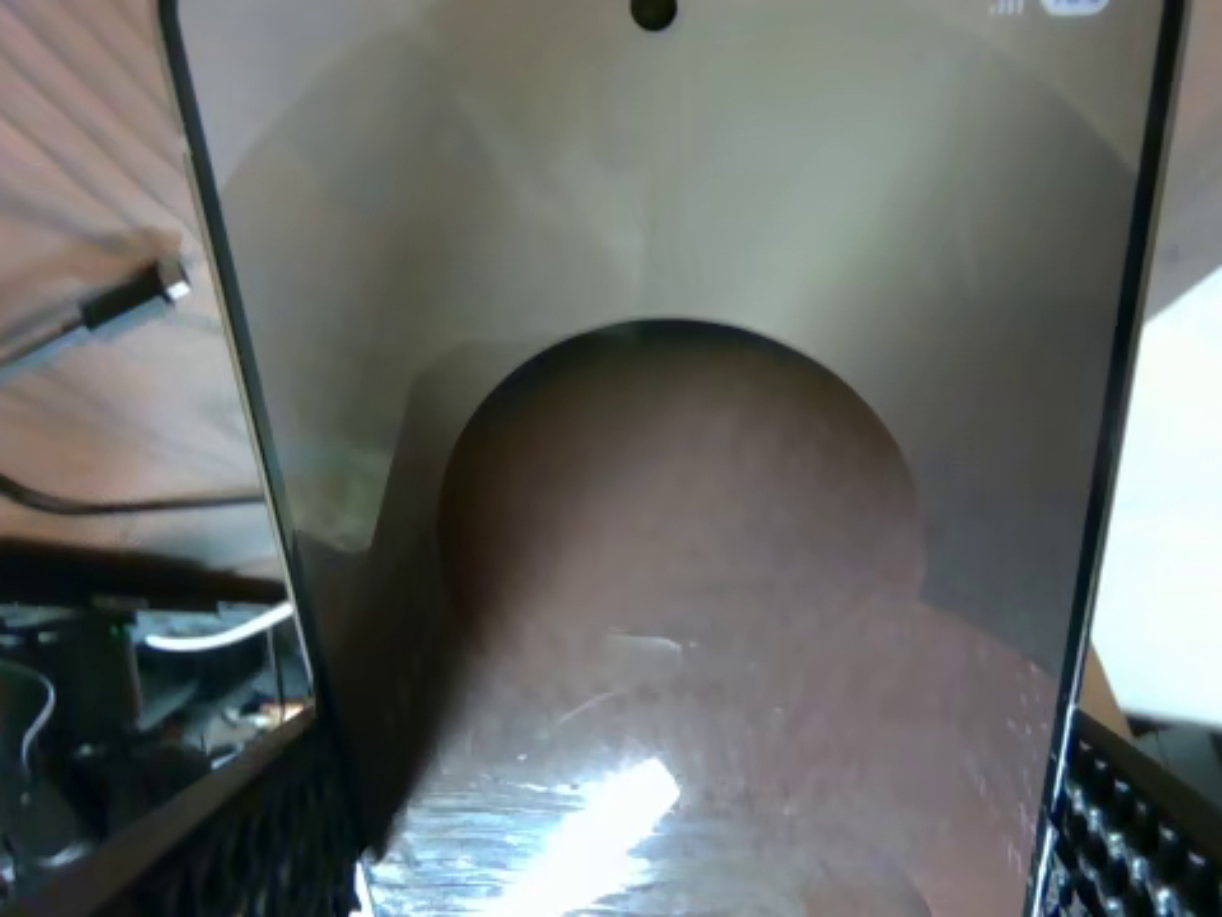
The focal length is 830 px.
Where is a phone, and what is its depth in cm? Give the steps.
Pixel: (678, 263)
Endpoints: (260, 457), (1116, 457)
Span in pixels = 1116 - 260 = 856 px
True span: about 8.0 cm
Distance = focal length * true span / span in pixels = 830 * 8.0 / 856 = 7.8 cm
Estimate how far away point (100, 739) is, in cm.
42.1
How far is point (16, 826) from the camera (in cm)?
38.0
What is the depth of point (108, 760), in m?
0.418
